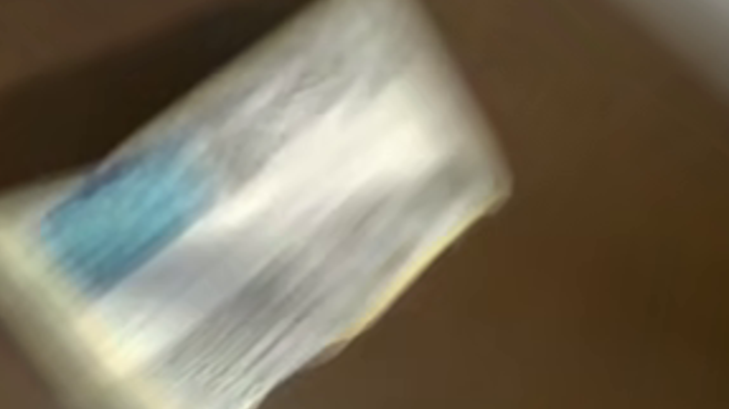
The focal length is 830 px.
* **nearest pick (the surface at (328, 293), the surface at (707, 57)):** The surface at (328, 293).
* **the surface at (463, 146) depth value:** 0.408 m.
* **range to the surface at (87, 245):** 0.309 m.
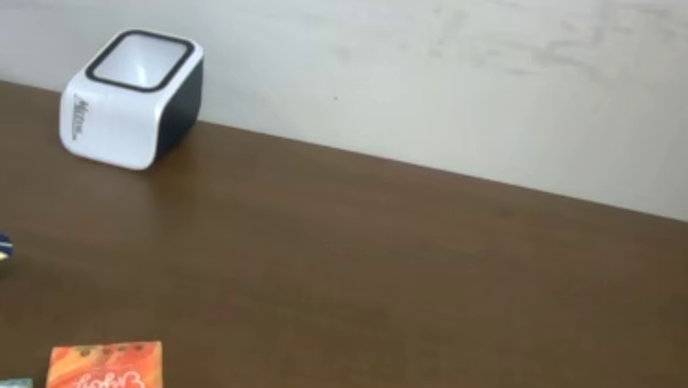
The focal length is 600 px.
* **nearest pick (the surface at (220, 74), the surface at (233, 239)):** The surface at (233, 239).
* **the surface at (441, 145) depth value:** 0.615 m.
* **range to the surface at (144, 23):** 0.608 m.
